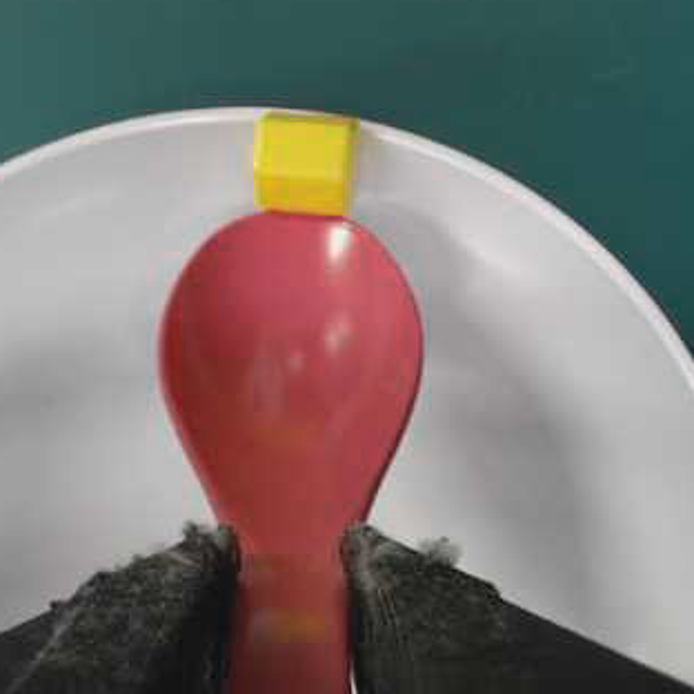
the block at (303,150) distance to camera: 0.21 m
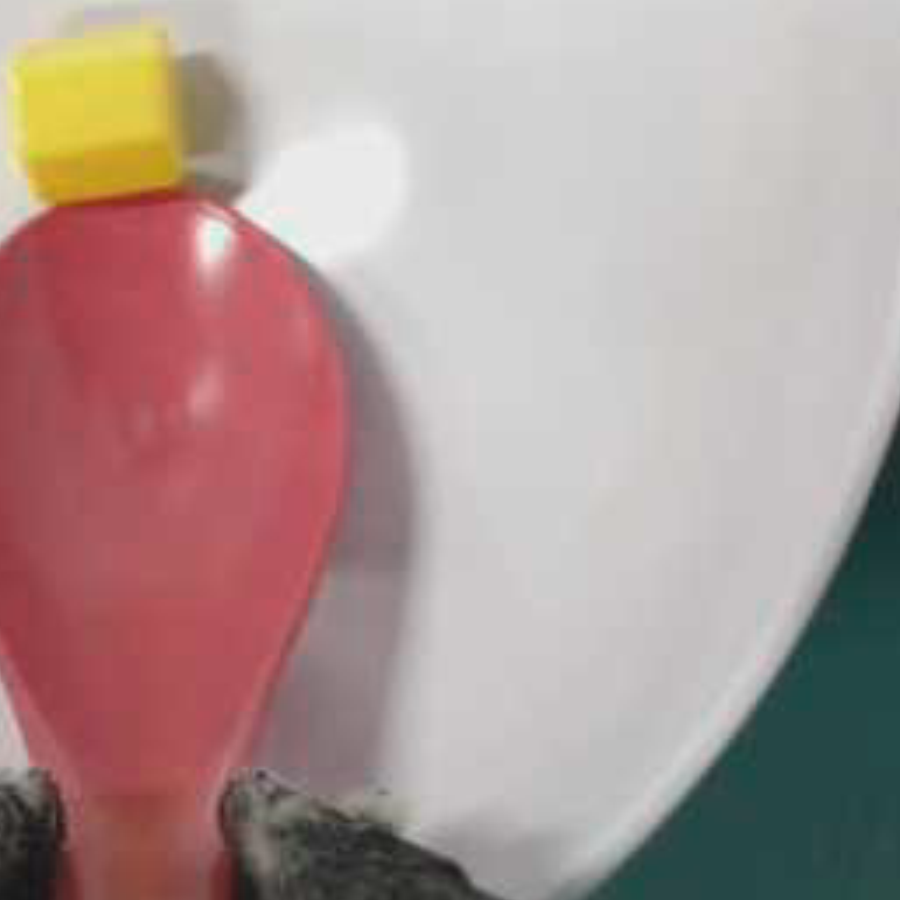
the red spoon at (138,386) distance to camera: 0.20 m
